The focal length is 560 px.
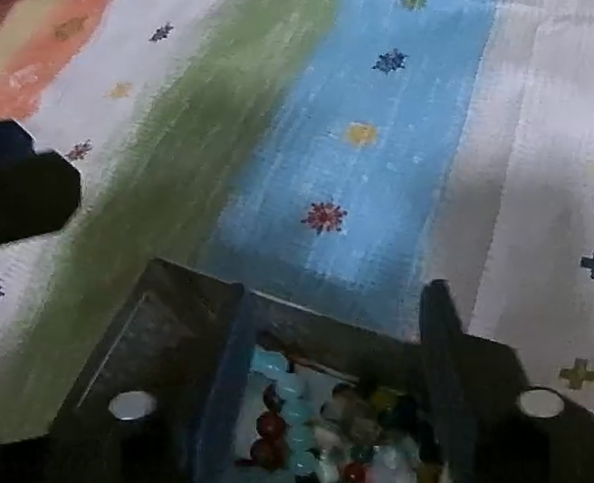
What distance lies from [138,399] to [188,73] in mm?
333

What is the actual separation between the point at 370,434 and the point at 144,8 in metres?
0.391

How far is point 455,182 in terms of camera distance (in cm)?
28.5

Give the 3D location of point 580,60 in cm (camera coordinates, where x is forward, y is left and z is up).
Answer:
(29.3, -17.2, 10.7)

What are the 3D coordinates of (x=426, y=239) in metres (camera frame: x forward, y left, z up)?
(0.274, -0.065, 0.000)

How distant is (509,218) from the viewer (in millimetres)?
263

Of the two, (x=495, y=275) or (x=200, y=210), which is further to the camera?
(x=200, y=210)

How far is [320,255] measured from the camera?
0.937 ft

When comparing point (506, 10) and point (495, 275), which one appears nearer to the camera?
point (495, 275)

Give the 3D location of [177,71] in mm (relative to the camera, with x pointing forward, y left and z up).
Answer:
(384, 89, 121)

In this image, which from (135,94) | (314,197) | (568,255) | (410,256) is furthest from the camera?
(135,94)

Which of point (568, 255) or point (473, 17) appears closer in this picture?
point (568, 255)

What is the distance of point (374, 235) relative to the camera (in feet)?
0.928

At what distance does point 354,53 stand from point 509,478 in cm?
32.4

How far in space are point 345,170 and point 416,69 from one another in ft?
0.278

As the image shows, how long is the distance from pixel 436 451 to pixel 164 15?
0.384m

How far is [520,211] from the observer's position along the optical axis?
0.263m

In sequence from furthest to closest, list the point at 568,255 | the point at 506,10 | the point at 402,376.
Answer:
the point at 506,10 > the point at 568,255 > the point at 402,376

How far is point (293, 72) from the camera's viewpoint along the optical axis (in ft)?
1.168

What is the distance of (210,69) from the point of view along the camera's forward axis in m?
0.378

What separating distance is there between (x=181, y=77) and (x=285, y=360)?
234mm

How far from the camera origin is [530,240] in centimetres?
25.4

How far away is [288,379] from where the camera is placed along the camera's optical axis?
9.10 inches
